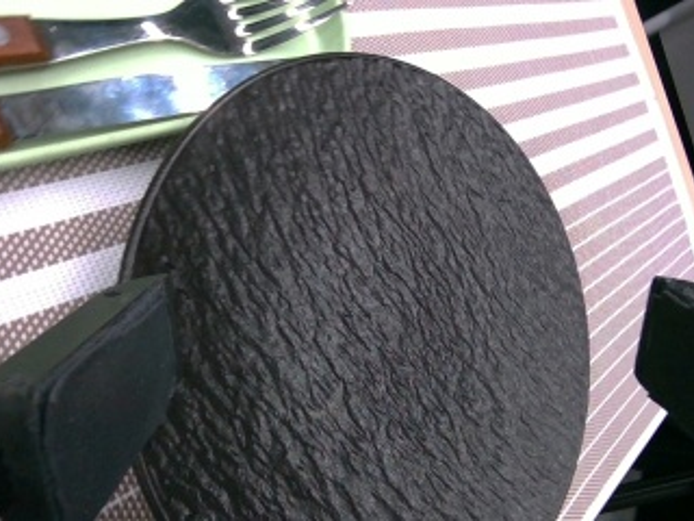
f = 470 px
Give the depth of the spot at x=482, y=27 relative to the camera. About 26.0 centimetres from the camera.
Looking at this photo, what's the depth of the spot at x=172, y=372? Roughly 8.6 centimetres.
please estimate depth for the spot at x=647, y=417 The depth is 29.4 centimetres.
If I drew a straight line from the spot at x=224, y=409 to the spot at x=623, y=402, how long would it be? Looks like 25.4 centimetres.
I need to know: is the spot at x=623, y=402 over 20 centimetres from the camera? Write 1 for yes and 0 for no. 1
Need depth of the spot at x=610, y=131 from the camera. Roughly 31.7 centimetres.
